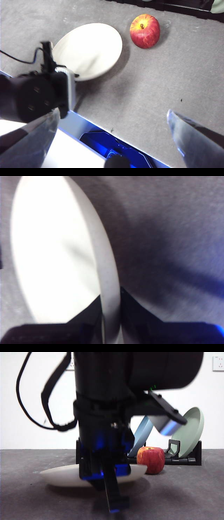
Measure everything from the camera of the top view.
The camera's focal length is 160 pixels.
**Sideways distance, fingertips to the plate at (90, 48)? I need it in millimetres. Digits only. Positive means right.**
-68

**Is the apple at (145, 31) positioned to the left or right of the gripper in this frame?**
right

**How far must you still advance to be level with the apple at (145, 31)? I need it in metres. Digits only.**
0.249

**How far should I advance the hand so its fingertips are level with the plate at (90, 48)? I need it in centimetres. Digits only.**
34.5

